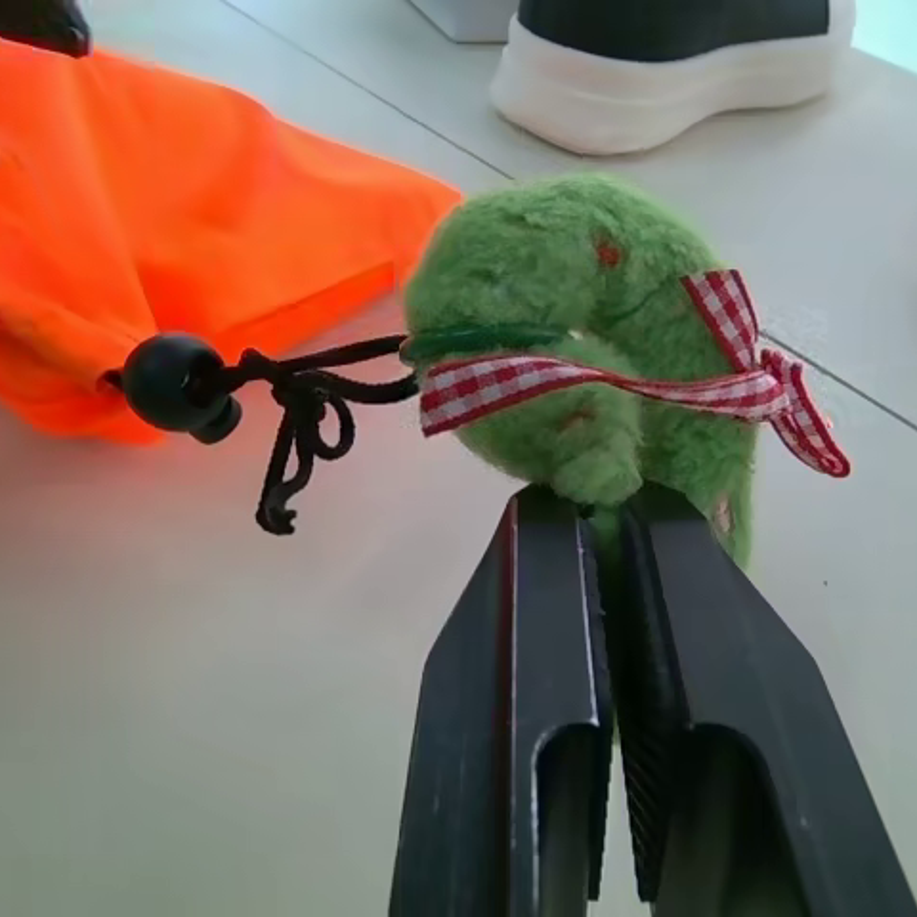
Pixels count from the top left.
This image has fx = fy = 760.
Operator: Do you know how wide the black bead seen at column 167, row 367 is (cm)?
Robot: 2.1 centimeters.
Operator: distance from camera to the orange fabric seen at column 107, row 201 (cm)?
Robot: 18.9 centimeters.
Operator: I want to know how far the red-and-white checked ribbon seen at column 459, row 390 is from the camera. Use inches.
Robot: 3.6 inches.
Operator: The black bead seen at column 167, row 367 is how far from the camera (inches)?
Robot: 5.0 inches.
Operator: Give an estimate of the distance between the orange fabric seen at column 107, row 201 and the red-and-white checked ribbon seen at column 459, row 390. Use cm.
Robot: 14.9 centimeters.
